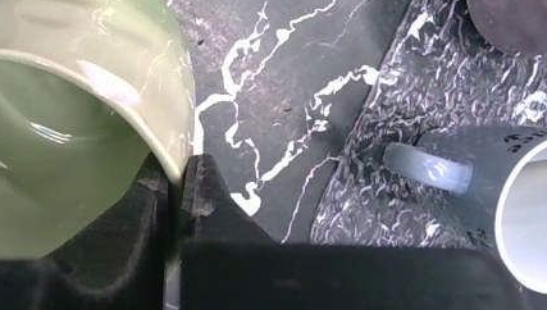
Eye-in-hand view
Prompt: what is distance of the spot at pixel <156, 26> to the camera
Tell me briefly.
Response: The spot at pixel <156, 26> has a depth from the camera of 13.9 cm.

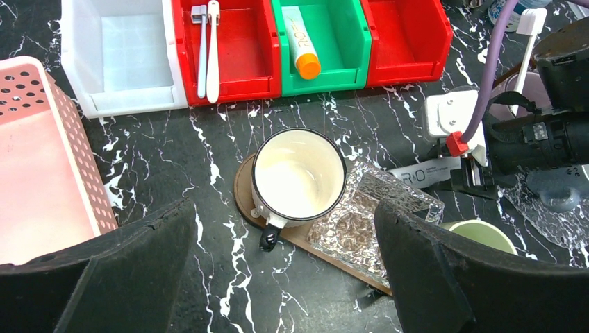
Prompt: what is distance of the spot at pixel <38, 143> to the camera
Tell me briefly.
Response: The spot at pixel <38, 143> has a depth from the camera of 36.7 cm.

